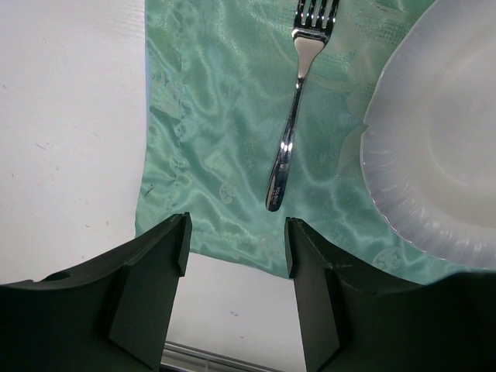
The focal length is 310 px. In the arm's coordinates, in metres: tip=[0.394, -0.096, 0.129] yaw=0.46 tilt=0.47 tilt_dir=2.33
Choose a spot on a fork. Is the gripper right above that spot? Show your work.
Fork: at (295, 115)
Spot straight below the gripper: (261, 153)
Offset right in the image: about 0.026 m
Offset up in the image: about 0.032 m
Image right, in the arm's axes = (cos(yaw), sin(yaw)) = (cos(0.46), sin(0.46)) = (0.896, 0.444)
Image up, in the arm's axes = (-sin(yaw), cos(yaw)) = (-0.444, 0.896)
Move = offset right * image right + offset up * image up = 0.026 * (0.896, 0.444) + 0.032 * (-0.444, 0.896) = (0.009, 0.040) m
Target = tip + move = (0.394, -0.096) + (0.009, 0.040) = (0.403, -0.056) m
Distance to move = sqrt(0.009^2 + 0.040^2) = 0.041 m
Lined up (within 0.02 m)? 0.041 >= 0.02, so no
